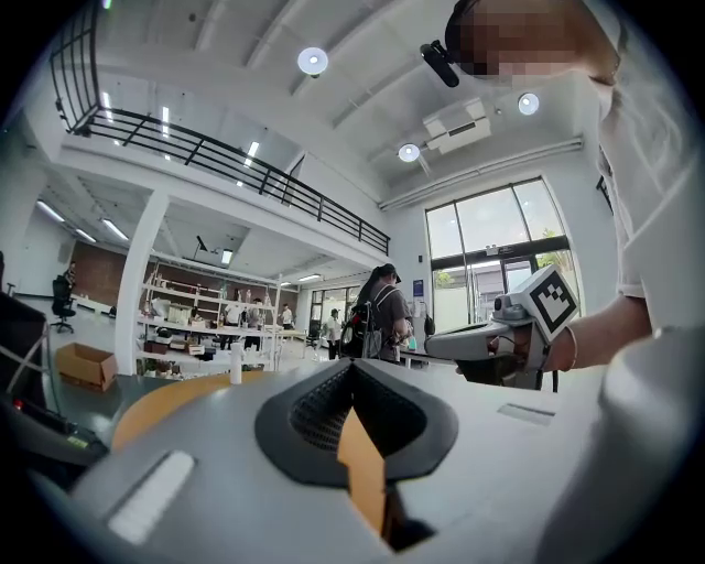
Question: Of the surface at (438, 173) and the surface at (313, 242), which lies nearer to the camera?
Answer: The surface at (313, 242)

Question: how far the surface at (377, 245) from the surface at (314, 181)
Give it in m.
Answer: 2.56 m

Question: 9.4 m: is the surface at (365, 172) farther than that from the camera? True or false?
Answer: False

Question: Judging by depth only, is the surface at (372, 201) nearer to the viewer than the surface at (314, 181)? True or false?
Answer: False

